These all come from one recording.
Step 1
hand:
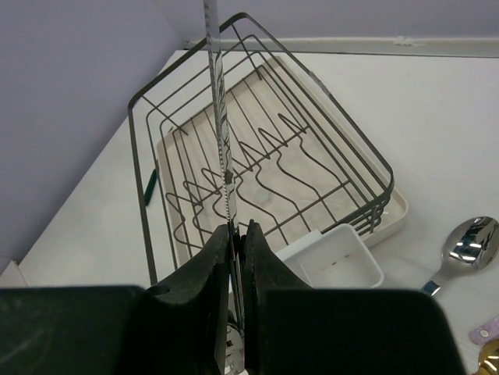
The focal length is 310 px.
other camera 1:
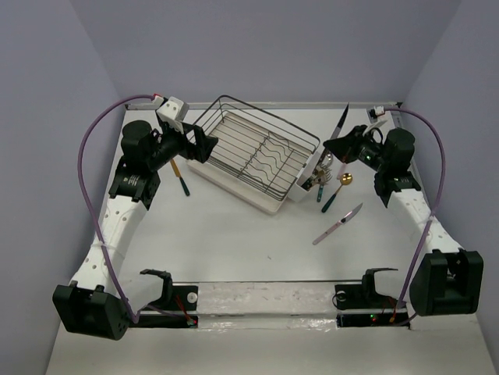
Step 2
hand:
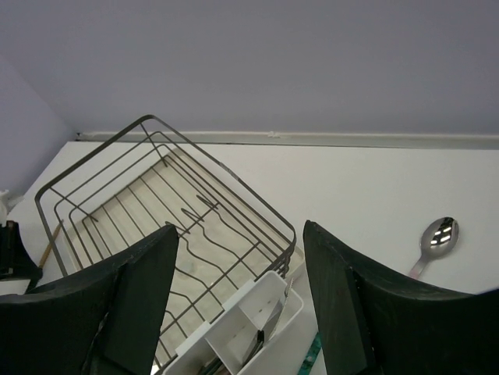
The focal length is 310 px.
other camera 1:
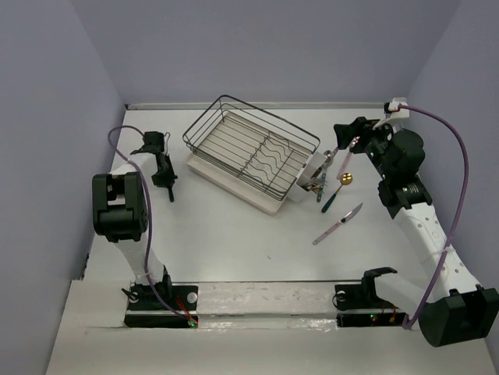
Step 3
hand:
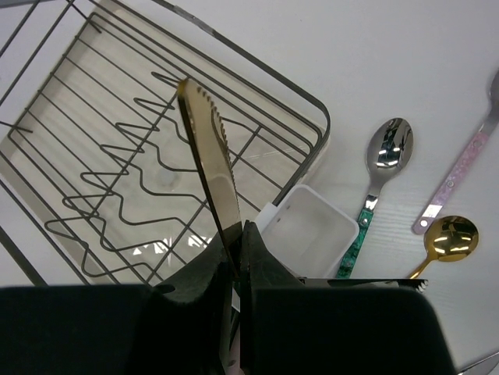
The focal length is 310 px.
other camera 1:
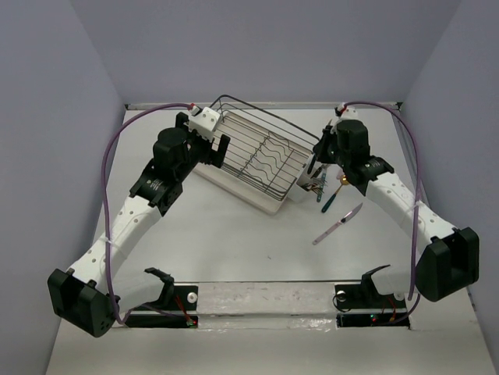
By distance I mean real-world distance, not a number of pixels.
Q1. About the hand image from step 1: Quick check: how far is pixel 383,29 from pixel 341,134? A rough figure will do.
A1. ~23 cm

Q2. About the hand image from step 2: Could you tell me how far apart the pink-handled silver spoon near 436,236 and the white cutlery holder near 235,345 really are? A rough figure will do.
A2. The distance is about 31 cm.

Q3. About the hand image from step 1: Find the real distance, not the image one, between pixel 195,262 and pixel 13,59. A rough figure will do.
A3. Roughly 78 cm.

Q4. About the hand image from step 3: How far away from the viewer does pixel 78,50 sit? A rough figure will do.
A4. I'd estimate 42 cm.

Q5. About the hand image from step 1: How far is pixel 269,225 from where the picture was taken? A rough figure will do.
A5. About 40 cm.

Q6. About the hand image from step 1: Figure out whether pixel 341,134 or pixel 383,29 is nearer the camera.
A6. It looks like pixel 341,134 is nearer.

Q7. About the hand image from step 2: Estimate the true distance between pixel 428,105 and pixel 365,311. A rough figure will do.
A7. Just about 55 cm.

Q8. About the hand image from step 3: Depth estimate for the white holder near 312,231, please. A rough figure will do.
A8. Close to 33 cm.

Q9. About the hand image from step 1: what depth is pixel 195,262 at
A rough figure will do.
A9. It's 10 cm away.

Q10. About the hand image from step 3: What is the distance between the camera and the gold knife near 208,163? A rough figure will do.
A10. Somewhere near 8 cm.

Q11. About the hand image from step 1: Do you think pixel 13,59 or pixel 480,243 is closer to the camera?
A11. Pixel 480,243 is closer.

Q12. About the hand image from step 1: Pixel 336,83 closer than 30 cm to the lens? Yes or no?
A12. No.

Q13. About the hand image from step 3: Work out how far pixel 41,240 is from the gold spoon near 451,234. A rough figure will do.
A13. approx 51 cm

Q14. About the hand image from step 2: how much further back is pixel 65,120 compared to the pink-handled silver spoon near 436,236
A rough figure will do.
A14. Pixel 65,120 is farther by 46 cm.

